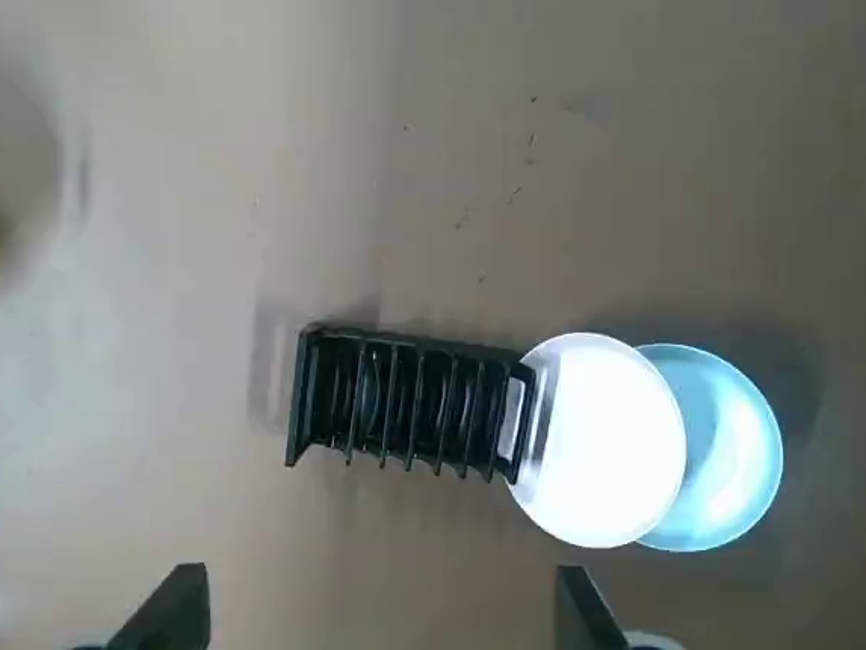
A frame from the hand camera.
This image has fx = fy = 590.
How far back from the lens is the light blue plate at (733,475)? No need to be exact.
approximately 52 cm
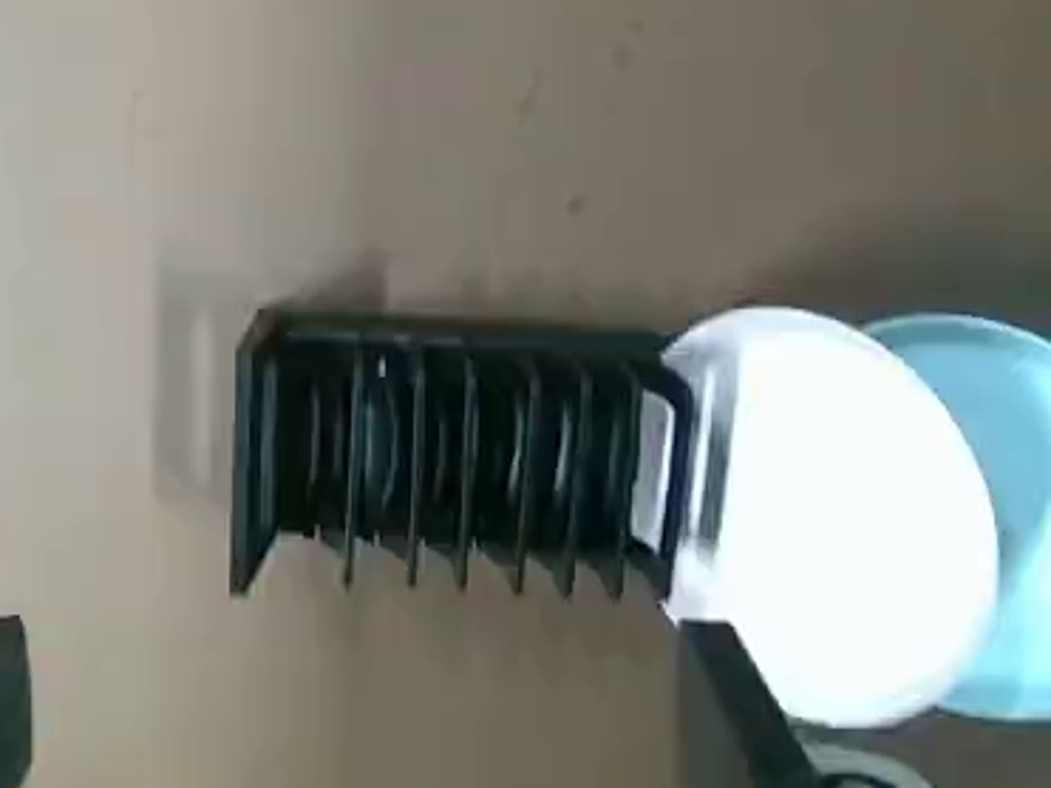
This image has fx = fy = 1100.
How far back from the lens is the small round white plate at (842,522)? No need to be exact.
approximately 51 cm
